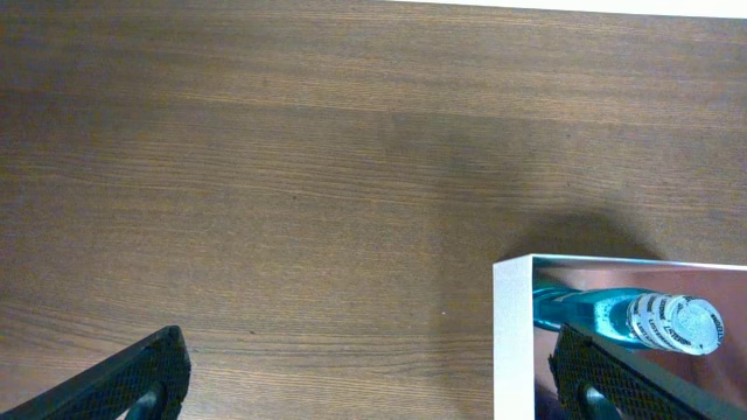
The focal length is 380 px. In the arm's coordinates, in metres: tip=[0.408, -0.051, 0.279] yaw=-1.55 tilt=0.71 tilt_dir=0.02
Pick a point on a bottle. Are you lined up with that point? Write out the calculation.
Bottle: pixel (647, 319)
Where the gripper would land if lowered straight down: (374, 318)
Offset right in the image ≈ 0.163 m
Offset up in the image ≈ 0.003 m
Image right, in the arm's axes = (cos(yaw), sin(yaw)) = (cos(-1.55), sin(-1.55)) = (0.021, -1.000)
Image up, in the arm's axes = (-sin(yaw), cos(yaw)) = (1.000, 0.021)
Move = offset right × image right + offset up × image up = 0.163 × (0.021, -1.000) + 0.003 × (1.000, 0.021) = (0.006, -0.163) m
Goal = tip + move = (0.408, -0.051) + (0.006, -0.163) = (0.414, -0.214) m
Distance to move = √(0.006² + (-0.163)²) = 0.163 m
Lined up (within 0.02 m)? 0.163 ≥ 0.02, so no
